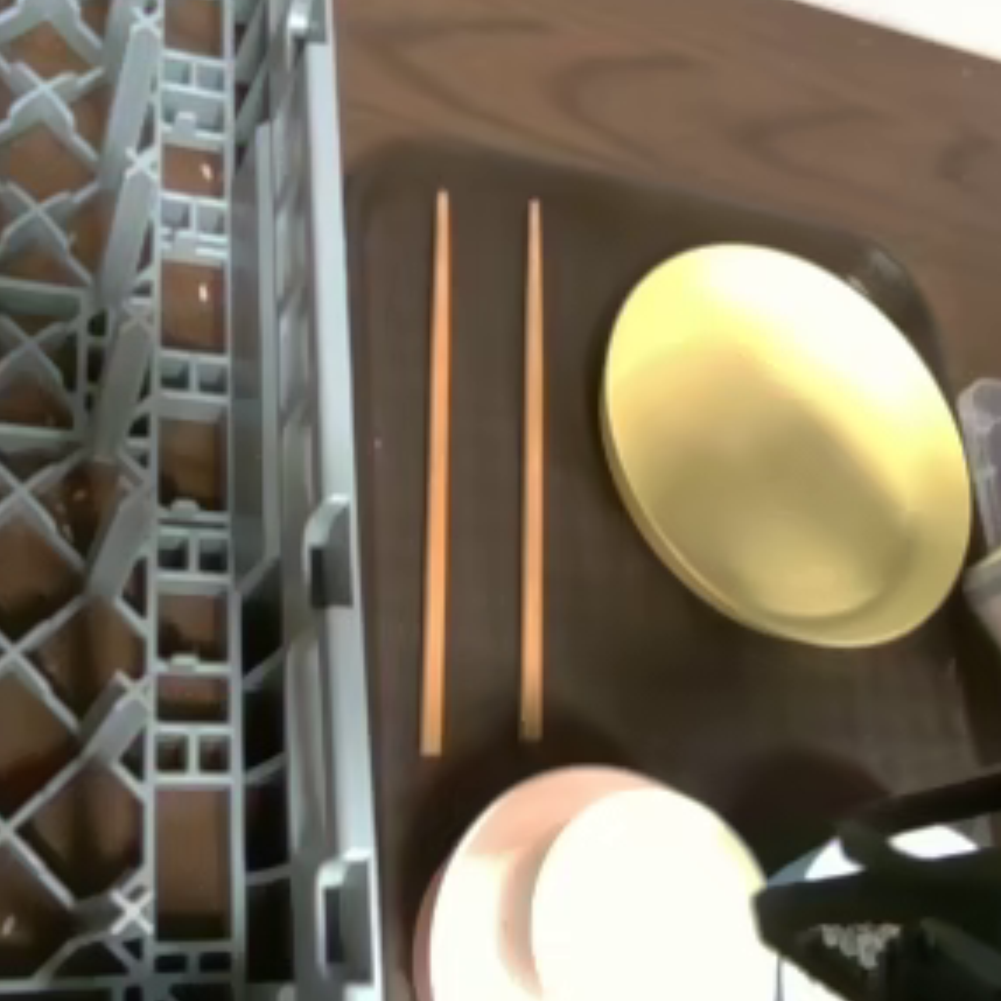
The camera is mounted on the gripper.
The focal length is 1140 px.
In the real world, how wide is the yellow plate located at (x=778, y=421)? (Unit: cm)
19

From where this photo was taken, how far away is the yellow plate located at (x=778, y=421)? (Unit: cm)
50

